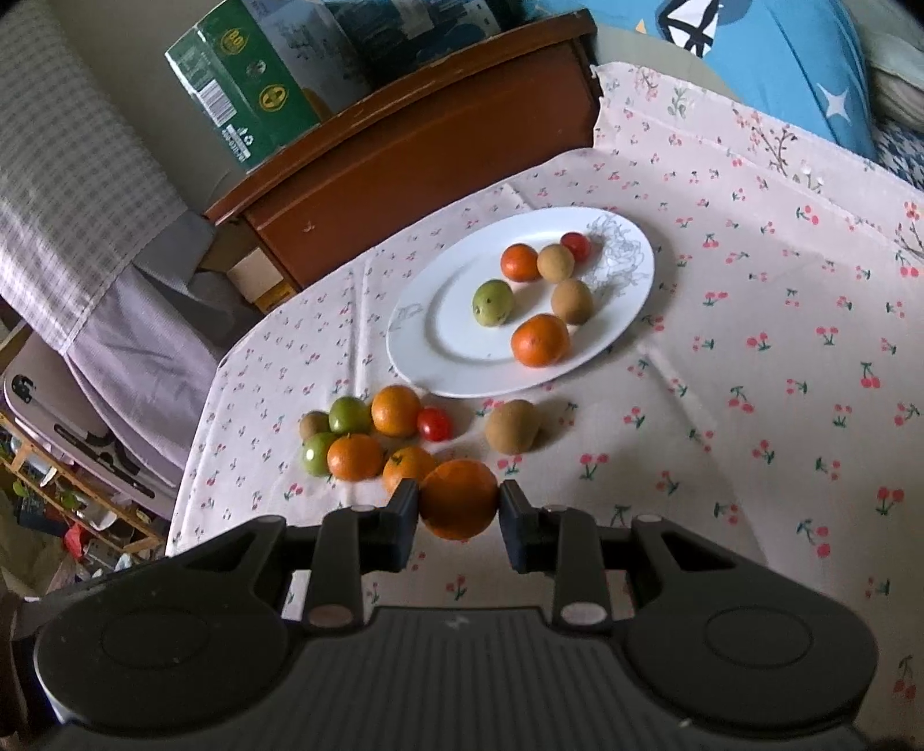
(1) How far should the jaws open to grab the green fruit at (492, 303), in millimetres?
Solution: Width-wise, the green fruit at (492, 303) comes in at 28 mm.
(2) So how far away from us is the green fruit at (492, 303) in this picture, in millimetres?
Solution: By my estimate, the green fruit at (492, 303) is 278 mm from the camera.
(3) farther from camera: the orange at (457, 501) or the white plate?
Solution: Ranking the orange at (457, 501) and the white plate by depth, the farther comes out as the white plate.
